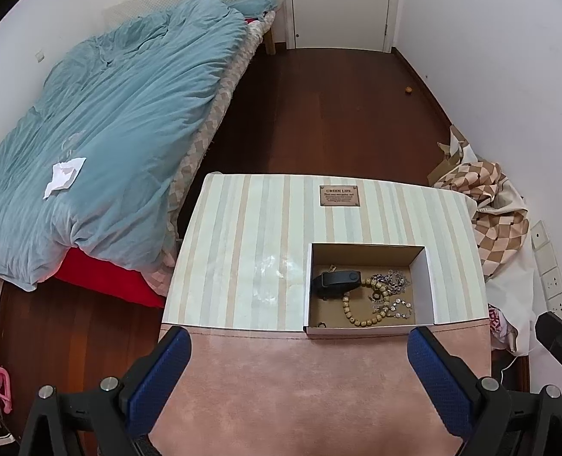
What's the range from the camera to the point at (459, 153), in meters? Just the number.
0.833
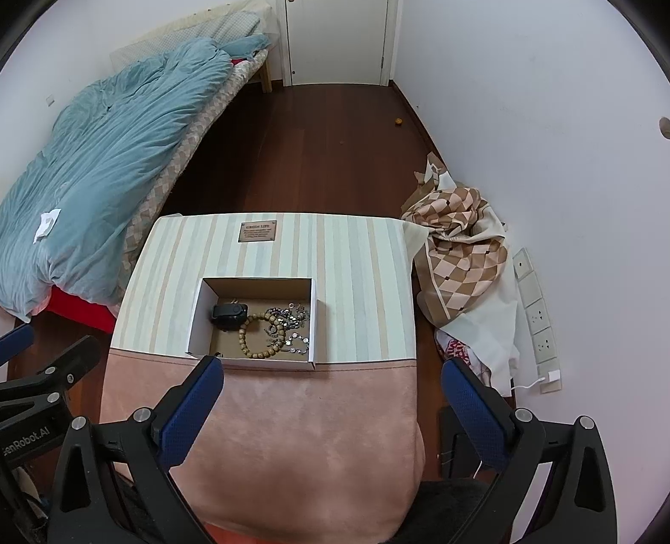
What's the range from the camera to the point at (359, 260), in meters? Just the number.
0.472
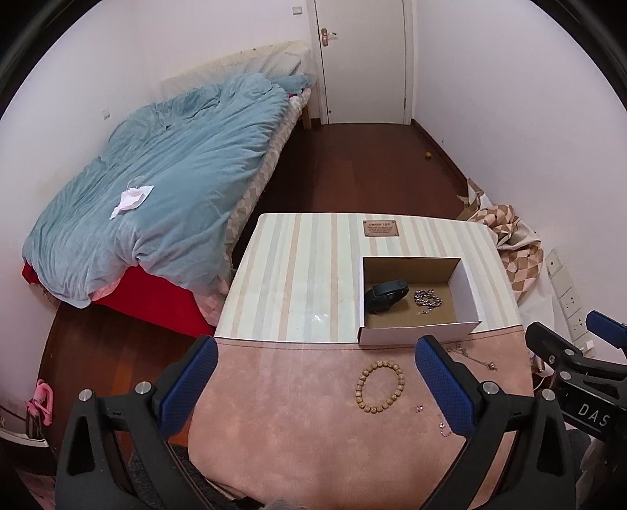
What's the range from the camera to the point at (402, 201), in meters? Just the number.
1.268
